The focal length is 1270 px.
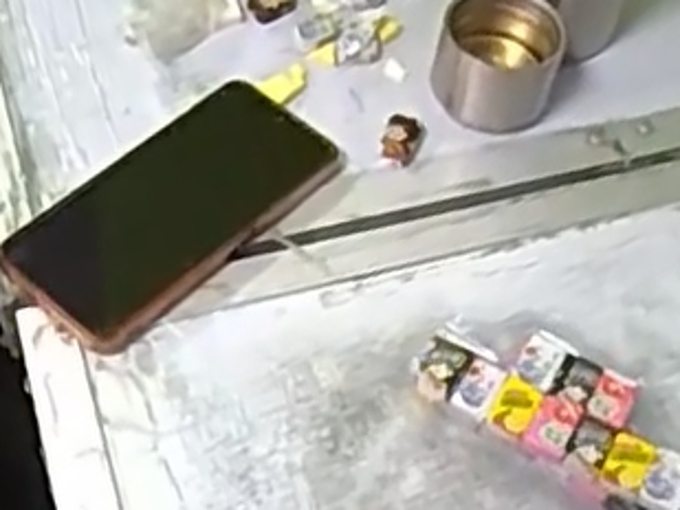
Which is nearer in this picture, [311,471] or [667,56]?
[311,471]

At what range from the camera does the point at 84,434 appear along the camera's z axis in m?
0.554

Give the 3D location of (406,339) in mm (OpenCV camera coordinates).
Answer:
(30, 39, 592)

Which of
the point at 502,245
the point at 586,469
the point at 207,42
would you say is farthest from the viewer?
the point at 207,42

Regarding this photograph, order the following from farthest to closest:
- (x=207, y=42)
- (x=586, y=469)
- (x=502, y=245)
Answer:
(x=207, y=42)
(x=502, y=245)
(x=586, y=469)

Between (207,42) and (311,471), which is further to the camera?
(207,42)

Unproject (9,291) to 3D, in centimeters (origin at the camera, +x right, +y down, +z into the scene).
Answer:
(-15.3, 1.7, 58.6)

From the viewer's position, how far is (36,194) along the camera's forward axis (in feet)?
2.085

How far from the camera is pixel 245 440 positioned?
0.558 meters

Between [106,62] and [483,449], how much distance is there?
290 mm

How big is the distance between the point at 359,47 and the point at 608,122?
13.8 cm

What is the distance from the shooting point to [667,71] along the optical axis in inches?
28.00

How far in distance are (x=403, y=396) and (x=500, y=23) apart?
21.2cm

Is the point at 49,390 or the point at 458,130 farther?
the point at 458,130

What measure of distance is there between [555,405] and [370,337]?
0.312 ft

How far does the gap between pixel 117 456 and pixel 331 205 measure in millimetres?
168

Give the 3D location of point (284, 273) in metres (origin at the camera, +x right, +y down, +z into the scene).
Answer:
(-0.027, 0.009, 0.611)

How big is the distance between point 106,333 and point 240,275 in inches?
2.79

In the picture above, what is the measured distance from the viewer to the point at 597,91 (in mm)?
692

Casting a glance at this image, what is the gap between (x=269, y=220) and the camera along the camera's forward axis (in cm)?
62.4

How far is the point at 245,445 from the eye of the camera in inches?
21.93

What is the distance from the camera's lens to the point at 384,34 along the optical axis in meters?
0.697

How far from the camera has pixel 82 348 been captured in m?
0.575
